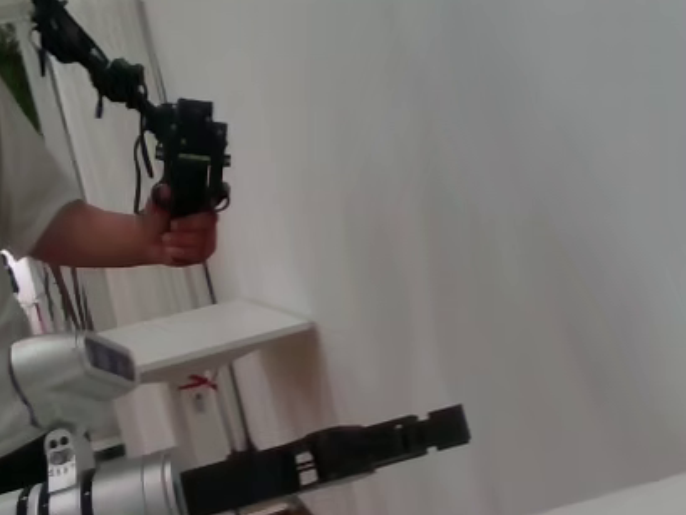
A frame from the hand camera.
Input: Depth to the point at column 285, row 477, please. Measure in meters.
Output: 0.407 meters
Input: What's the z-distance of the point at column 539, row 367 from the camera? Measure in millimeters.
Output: 1066 millimeters
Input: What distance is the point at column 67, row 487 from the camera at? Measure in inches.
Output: 16.2 inches
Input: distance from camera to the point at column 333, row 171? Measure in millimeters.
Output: 1607 millimeters
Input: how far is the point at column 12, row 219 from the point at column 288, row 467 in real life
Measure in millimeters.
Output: 902 millimeters
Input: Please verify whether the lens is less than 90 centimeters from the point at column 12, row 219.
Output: nope
